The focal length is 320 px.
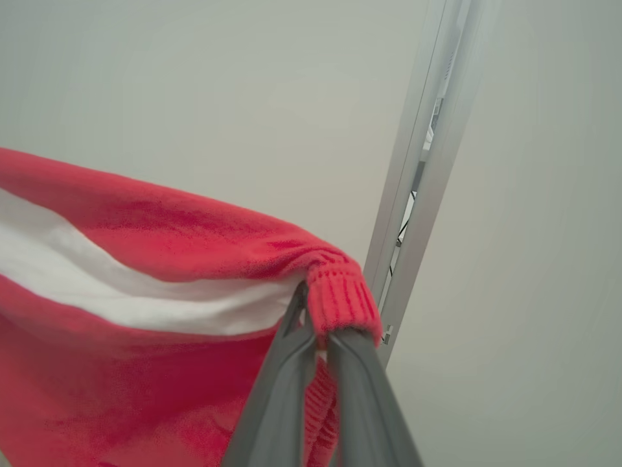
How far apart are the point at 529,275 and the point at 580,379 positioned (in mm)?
156

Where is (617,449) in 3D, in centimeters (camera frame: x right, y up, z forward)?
(41.4, -29.2, 40.3)

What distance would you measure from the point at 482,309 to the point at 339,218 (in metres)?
0.238

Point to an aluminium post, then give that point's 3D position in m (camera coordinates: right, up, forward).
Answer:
[444, 130], at (0.173, 0.134, 0.414)

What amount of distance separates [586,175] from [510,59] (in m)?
0.162

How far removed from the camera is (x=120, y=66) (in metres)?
0.556

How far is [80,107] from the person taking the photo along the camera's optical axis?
60.8 cm

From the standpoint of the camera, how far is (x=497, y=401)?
45.9 cm

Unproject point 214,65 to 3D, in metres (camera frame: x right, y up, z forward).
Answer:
(-0.150, 0.262, 0.500)

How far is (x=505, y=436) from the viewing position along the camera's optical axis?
1.527 feet

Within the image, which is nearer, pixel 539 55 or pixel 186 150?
pixel 539 55

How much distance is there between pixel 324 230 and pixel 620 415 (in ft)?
1.529

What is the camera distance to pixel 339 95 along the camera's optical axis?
45.0cm

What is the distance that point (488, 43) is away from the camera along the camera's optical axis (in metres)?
0.371

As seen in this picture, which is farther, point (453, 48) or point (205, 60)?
point (205, 60)

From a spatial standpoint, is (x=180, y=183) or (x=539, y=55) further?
(x=180, y=183)

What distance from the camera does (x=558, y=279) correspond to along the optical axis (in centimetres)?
39.5

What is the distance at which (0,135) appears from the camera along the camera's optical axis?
0.708 metres
